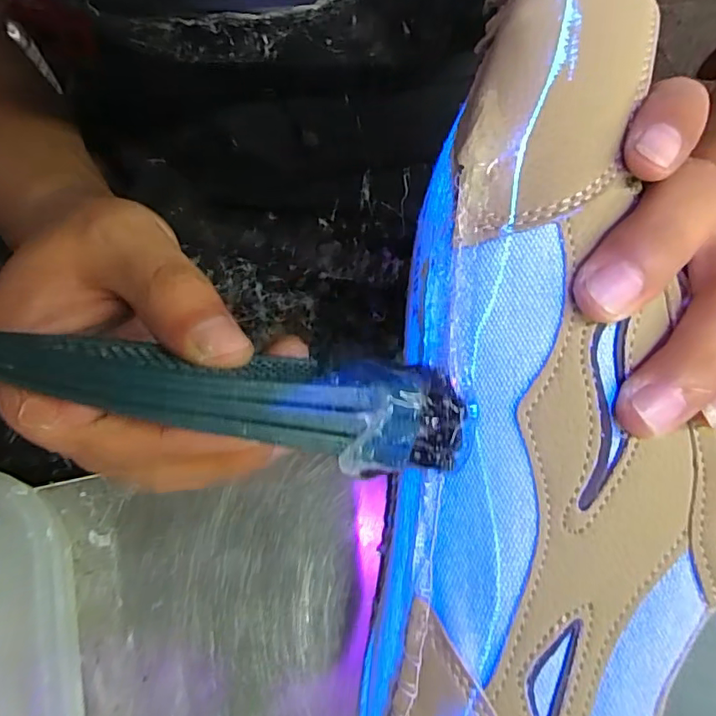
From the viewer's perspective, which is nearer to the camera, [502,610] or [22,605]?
[502,610]

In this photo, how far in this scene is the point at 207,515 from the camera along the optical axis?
9.53 inches

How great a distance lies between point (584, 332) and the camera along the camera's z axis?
0.469 feet

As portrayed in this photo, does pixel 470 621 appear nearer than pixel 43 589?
Yes

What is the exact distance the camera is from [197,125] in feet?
1.031

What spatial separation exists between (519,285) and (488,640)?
0.097 metres

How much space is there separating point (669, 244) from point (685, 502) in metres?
0.075

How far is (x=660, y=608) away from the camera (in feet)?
0.501

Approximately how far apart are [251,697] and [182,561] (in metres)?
0.059

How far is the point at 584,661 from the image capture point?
0.498 feet

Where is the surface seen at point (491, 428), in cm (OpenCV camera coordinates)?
(3.8, 1.9, 15.2)

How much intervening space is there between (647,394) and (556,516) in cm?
4.0

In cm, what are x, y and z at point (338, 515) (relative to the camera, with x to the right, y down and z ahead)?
(-0.8, 6.8, 24.2)

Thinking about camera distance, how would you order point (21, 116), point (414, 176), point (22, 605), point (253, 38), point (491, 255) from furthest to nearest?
1. point (414, 176)
2. point (21, 116)
3. point (22, 605)
4. point (253, 38)
5. point (491, 255)

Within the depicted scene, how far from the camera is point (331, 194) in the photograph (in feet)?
1.040

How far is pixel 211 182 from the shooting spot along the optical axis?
314 mm

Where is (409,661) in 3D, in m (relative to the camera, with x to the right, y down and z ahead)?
(0.015, 0.084, 0.157)

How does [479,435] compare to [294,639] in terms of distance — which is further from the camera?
[294,639]

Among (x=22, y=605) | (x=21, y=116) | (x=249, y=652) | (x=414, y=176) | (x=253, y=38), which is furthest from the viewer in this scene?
(x=414, y=176)

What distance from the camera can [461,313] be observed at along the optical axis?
153 mm

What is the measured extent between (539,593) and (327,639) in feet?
0.371

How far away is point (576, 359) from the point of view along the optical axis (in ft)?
0.474

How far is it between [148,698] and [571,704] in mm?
161
